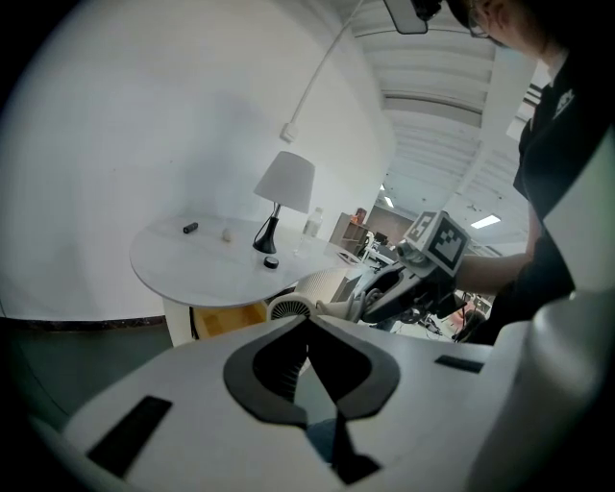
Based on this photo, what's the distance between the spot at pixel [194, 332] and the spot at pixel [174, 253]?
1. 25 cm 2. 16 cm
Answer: 1
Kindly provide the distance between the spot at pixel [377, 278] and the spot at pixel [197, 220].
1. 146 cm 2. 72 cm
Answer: 2
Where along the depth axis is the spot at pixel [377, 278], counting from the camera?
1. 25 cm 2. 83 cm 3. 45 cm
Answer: 1
